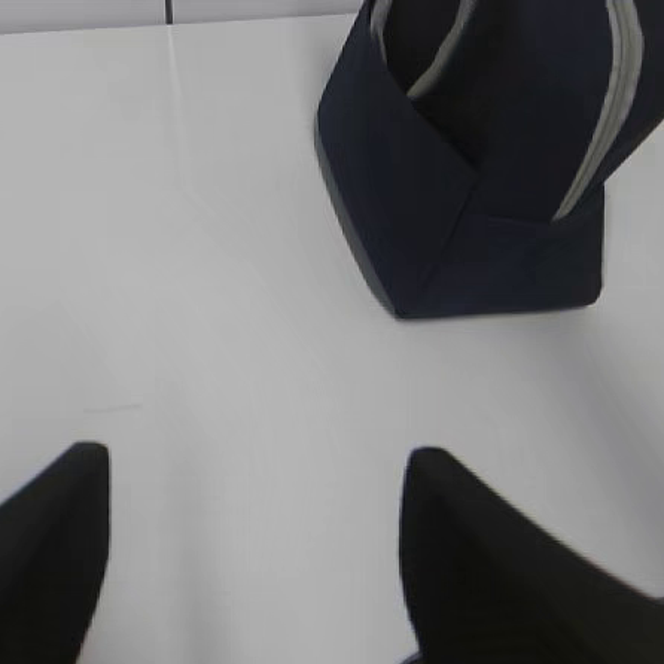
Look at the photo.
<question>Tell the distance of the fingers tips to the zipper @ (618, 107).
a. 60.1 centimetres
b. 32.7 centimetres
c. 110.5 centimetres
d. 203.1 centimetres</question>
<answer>b. 32.7 centimetres</answer>
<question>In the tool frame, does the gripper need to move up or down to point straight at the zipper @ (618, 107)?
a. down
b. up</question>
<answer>b. up</answer>
